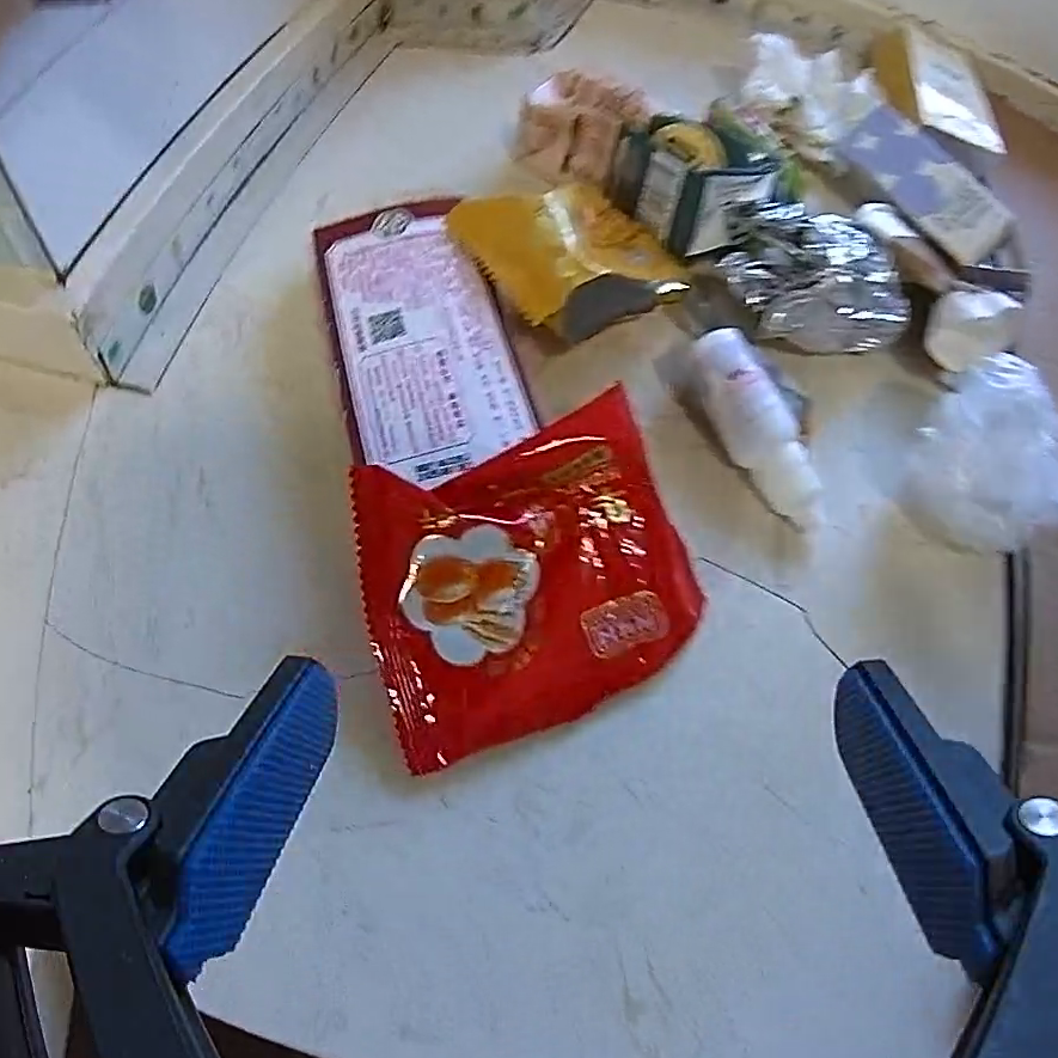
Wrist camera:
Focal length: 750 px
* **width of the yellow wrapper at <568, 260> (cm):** 6
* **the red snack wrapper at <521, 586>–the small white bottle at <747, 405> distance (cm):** 10
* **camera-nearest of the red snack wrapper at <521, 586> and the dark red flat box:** red snack wrapper
